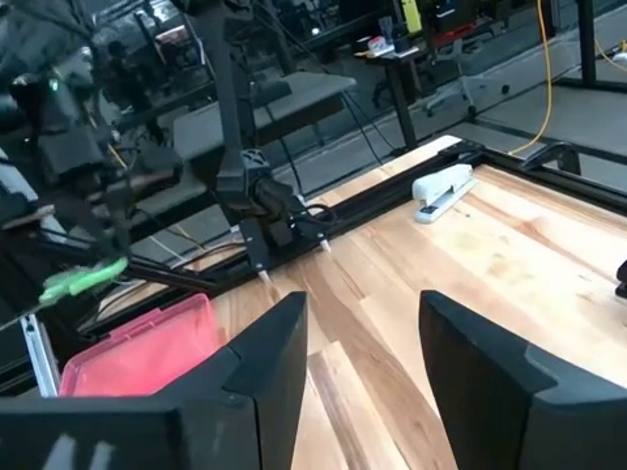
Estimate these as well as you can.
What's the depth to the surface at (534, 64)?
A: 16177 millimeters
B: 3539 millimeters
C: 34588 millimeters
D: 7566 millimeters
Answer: B
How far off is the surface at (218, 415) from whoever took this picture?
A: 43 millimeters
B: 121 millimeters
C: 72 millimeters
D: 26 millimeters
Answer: A
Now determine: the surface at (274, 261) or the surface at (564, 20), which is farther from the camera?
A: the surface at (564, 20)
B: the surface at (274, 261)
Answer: A
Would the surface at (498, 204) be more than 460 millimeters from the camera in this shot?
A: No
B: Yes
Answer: B
